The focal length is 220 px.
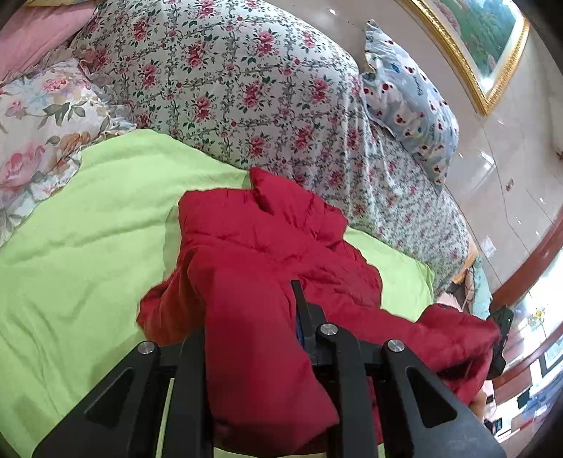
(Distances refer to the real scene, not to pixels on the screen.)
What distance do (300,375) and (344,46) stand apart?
71.4 centimetres

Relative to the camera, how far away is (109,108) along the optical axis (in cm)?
31.2

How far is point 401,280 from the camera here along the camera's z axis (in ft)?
2.24

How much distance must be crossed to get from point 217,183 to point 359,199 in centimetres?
39.7

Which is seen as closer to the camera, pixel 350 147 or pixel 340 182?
pixel 350 147

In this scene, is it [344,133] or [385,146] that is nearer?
[344,133]

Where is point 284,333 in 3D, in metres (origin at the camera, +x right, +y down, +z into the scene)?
(0.001, 0.039, 0.076)

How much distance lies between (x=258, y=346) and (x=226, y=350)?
1.2 centimetres

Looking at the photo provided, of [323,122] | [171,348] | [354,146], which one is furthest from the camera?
[354,146]

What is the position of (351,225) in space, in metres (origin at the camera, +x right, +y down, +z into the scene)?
(0.223, -0.010, 0.688)

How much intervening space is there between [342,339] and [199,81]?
465mm

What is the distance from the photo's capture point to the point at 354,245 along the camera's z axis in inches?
25.05

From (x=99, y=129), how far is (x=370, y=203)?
706 millimetres

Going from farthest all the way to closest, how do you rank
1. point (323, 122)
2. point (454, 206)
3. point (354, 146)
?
point (454, 206) > point (354, 146) > point (323, 122)

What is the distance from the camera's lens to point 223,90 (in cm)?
36.4

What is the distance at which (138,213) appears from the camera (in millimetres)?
298

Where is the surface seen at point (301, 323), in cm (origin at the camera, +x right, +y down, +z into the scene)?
(0.9, 3.9, 8.8)

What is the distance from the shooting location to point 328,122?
445 mm

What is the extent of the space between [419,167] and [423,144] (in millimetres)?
113

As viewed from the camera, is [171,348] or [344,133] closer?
[171,348]

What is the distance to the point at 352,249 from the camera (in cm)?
53.8

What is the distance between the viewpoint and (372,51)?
421 millimetres

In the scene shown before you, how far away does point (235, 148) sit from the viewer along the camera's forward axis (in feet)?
1.52
